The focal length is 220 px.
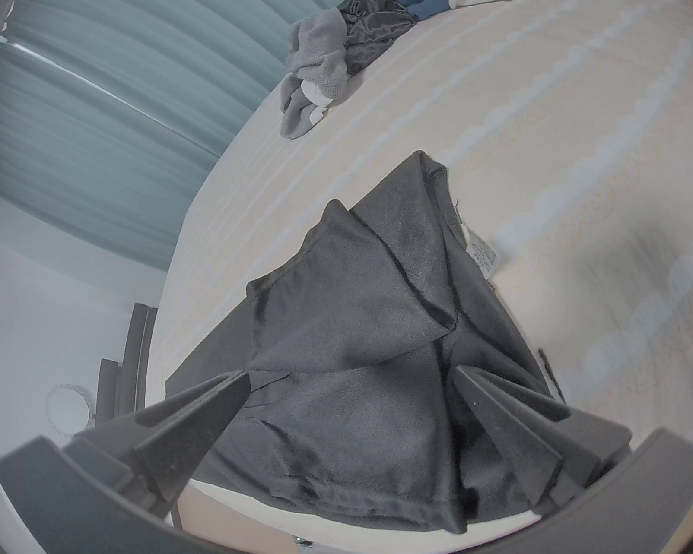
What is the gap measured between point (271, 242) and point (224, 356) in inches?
6.03

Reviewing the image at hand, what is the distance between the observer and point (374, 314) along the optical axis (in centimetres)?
13.0

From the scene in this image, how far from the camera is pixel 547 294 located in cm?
8.6

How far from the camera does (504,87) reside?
121 millimetres

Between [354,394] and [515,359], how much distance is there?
0.09 meters

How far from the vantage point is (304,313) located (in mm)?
170

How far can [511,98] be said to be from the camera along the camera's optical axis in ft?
0.38

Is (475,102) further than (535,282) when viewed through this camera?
Yes

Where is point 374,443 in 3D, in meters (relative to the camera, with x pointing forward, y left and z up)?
(0.108, -0.016, -0.092)

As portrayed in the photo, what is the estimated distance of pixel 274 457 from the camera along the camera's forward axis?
0.16 meters

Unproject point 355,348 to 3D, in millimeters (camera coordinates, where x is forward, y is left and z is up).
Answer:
(132, -5, -43)

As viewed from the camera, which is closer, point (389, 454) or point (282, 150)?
point (389, 454)

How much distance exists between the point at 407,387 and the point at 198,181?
2.04m

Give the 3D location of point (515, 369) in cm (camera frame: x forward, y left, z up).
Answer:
(7.7, -7.1, -4.0)

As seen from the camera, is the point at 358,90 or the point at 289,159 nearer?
the point at 358,90

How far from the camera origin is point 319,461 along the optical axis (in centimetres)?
12.7

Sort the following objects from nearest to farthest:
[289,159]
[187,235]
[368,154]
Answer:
1. [368,154]
2. [289,159]
3. [187,235]

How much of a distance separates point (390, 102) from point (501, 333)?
0.25 m

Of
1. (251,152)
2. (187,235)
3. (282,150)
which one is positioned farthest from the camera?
(187,235)

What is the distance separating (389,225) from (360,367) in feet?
0.30

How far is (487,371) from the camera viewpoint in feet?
0.26

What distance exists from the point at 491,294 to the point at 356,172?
16.5cm

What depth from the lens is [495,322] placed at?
0.09 metres
